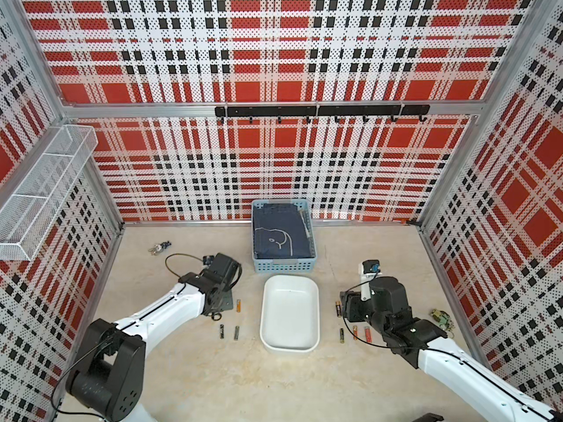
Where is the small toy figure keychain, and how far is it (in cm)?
(154, 250), 113.0 cm
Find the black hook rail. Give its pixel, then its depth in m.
(395, 109), 0.901 m
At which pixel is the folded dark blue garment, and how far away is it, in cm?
(281, 230), 109.7 cm
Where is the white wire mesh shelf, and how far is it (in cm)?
(21, 227), 70.7 cm
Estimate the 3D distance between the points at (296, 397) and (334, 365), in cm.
14.1
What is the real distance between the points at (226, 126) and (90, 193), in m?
0.52
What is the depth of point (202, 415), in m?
0.82
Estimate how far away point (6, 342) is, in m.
0.72
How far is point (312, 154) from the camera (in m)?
1.07
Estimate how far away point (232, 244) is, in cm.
119.7
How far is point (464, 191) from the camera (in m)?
1.04
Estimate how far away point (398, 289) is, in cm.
62.1
